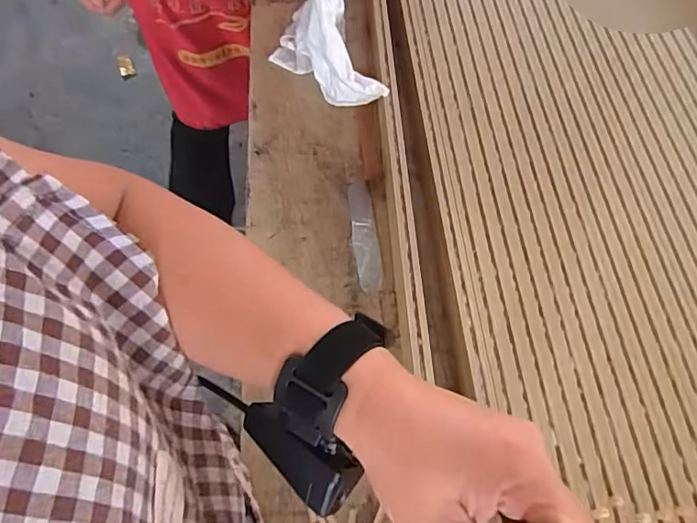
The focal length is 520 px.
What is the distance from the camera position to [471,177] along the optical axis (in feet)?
1.707

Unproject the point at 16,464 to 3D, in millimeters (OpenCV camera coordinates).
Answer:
(-112, 69, 183)

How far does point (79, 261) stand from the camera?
0.804ft

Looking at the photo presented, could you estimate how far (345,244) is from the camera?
54.8 cm

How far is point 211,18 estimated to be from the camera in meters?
0.892

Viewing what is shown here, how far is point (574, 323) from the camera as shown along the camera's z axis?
1.462 ft

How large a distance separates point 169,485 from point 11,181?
15.4cm

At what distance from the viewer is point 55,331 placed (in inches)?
8.29

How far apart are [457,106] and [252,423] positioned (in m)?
0.404

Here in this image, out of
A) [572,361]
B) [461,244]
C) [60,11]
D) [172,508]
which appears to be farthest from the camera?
[60,11]

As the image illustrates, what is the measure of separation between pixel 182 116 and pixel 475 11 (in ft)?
2.194

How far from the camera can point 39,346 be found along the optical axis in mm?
203

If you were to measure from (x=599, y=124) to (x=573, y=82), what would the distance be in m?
0.060

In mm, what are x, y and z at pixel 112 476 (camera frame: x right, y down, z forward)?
(-92, 84, 211)

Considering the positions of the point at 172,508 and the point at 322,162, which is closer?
the point at 172,508

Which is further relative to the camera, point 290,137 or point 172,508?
point 290,137

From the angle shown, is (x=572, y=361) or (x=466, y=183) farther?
(x=466, y=183)

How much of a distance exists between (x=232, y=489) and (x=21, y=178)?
8.21 inches

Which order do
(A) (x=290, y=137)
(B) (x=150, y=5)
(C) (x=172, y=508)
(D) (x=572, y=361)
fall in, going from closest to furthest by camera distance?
(C) (x=172, y=508)
(D) (x=572, y=361)
(A) (x=290, y=137)
(B) (x=150, y=5)

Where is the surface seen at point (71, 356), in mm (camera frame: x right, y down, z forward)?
(-110, 37, 212)

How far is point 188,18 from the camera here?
0.873m

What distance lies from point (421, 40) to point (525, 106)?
0.149 meters

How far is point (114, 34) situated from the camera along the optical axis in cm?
171.5
